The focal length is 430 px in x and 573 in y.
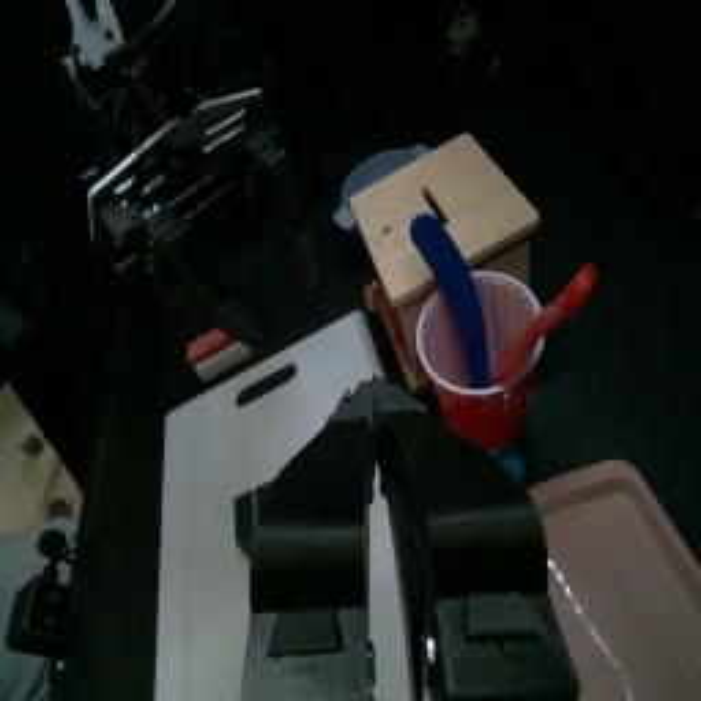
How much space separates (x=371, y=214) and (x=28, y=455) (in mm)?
1724

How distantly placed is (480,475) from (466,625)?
22 millimetres

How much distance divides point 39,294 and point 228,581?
1.984 ft

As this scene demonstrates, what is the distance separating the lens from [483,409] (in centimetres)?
32.3

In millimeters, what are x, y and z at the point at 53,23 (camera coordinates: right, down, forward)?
(-459, -374, 653)

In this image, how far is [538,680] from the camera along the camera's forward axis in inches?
2.52

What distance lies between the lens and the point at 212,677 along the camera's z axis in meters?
0.36

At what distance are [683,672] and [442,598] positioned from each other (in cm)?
31.9

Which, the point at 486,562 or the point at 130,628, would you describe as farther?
the point at 130,628

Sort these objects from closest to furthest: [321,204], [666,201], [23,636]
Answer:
[23,636]
[666,201]
[321,204]

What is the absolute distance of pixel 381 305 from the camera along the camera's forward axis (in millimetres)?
483

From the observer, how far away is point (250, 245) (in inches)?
27.27

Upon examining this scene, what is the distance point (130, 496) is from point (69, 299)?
503 mm

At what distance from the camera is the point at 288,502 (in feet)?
0.26

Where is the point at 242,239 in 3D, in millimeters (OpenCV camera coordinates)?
(-182, -135, 708)

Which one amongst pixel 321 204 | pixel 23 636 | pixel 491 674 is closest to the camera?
pixel 491 674

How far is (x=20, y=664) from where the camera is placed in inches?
21.19

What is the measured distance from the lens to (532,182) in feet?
1.92

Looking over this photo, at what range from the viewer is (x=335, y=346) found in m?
0.52

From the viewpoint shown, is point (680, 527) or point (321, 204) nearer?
point (680, 527)

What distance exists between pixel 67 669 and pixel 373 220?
1.454 ft

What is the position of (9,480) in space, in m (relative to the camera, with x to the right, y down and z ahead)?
(-1.253, 0.361, 1.554)

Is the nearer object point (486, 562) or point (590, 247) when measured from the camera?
point (486, 562)
